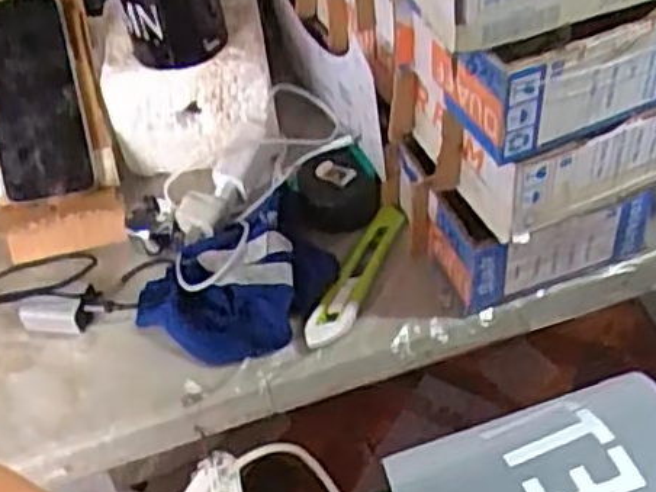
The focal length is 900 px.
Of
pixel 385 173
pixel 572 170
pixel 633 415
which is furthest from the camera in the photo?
pixel 385 173

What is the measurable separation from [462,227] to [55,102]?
35.9 centimetres

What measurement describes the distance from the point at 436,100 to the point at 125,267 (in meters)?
0.309

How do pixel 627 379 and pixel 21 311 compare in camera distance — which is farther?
pixel 21 311

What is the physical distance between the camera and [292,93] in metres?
0.828

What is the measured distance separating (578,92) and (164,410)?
365 millimetres

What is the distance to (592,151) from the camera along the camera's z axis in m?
0.596

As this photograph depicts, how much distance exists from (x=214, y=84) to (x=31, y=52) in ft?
0.505

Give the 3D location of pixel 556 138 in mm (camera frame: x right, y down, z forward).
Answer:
(147, -69, 575)

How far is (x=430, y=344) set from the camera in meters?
0.697

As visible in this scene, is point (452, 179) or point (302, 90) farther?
point (302, 90)

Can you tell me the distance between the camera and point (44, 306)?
0.724 metres

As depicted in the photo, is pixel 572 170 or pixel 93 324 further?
pixel 93 324

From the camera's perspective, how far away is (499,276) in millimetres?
662

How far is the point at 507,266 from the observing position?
655 millimetres

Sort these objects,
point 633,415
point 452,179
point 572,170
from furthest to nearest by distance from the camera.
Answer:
point 452,179 → point 572,170 → point 633,415

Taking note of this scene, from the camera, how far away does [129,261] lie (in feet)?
2.553

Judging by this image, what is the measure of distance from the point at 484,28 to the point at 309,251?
0.260 meters

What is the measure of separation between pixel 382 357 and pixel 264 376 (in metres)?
0.092

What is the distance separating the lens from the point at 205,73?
2.544ft

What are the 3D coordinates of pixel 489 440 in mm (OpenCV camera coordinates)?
(88, 105, 479)

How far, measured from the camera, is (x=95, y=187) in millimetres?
796

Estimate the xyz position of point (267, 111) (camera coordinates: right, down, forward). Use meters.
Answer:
(-0.054, -0.122, 0.816)
